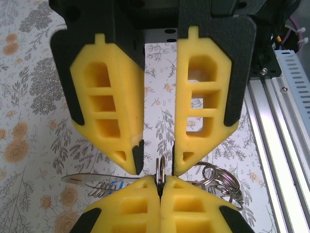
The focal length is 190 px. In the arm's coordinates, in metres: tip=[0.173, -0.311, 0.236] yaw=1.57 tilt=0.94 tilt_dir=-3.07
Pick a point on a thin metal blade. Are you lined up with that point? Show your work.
Thin metal blade: pixel (92, 178)
Spot straight below the gripper: (174, 205)
Offset right in the picture ≈ -0.135 m
Offset up in the picture ≈ 0.043 m
Picture right, in the arm's axes = (cos(yaw), sin(yaw)) = (cos(1.57), sin(1.57)) = (0.001, 1.000)
Picture up, in the arm's axes = (-sin(yaw), cos(yaw)) = (-1.000, 0.001)
Move = offset right · picture right + offset up · picture up = -0.135 · (0.001, 1.000) + 0.043 · (-1.000, 0.001) = (-0.043, -0.135) m
New position = tip + move = (0.173, -0.311) + (-0.043, -0.135) = (0.130, -0.446) m
Length of the move = √((-0.043)² + (-0.135)²) = 0.142 m
Lined up (within 0.02 m)? 0.142 ≥ 0.02, so no
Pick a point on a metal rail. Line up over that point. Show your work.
Metal rail: pixel (286, 145)
Spot straight below the gripper: (174, 205)
Offset right in the picture ≈ 0.192 m
Offset up in the picture ≈ 0.089 m
Picture right, in the arm's axes = (cos(yaw), sin(yaw)) = (cos(1.57), sin(1.57)) = (0.001, 1.000)
Picture up, in the arm's axes = (-sin(yaw), cos(yaw)) = (-1.000, 0.001)
Move = offset right · picture right + offset up · picture up = 0.192 · (0.001, 1.000) + 0.089 · (-1.000, 0.001) = (-0.089, 0.192) m
New position = tip + move = (0.173, -0.311) + (-0.089, 0.192) = (0.084, -0.119) m
Length of the move = √((-0.089)² + 0.192²) = 0.212 m
Lined up before the move (within 0.02 m)? 0.212 ≥ 0.02, so no
